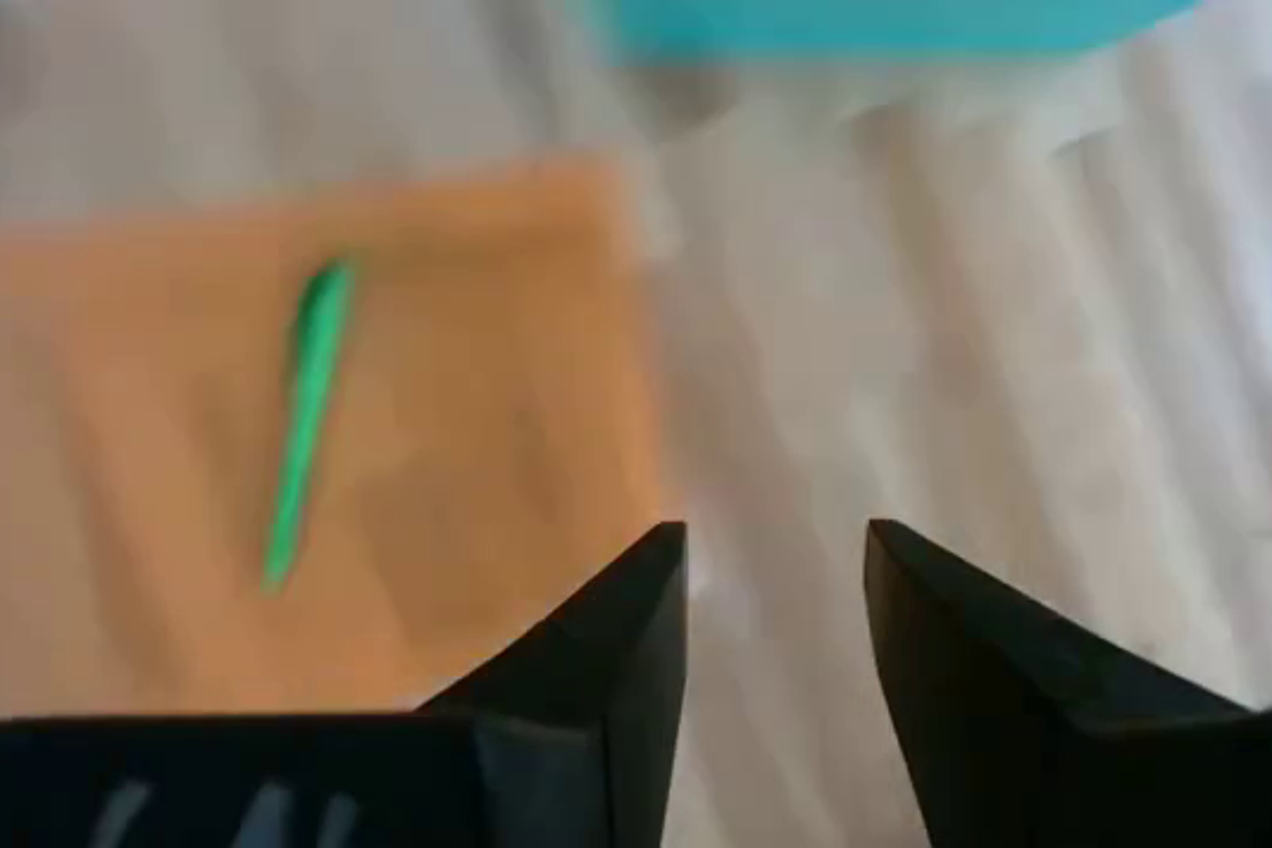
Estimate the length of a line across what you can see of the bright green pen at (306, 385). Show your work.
True size: about 14.1 cm
Edges: (264, 588), (332, 264)
Apparent size = sqrt((332 - 264)^2 + (588 - 264)^2) = 331 px
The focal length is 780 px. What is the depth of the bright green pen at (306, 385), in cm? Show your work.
Distance = focal length * true size / apparent size = 780 * 14.1 / 331 = 33.2 cm
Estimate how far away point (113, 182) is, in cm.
32.0
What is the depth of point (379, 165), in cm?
32.9
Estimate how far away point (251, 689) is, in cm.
32.9
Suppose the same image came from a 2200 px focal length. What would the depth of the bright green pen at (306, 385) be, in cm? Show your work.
Distance = focal length * true size / apparent size = 2200 * 14.1 / 331 = 93.7 cm
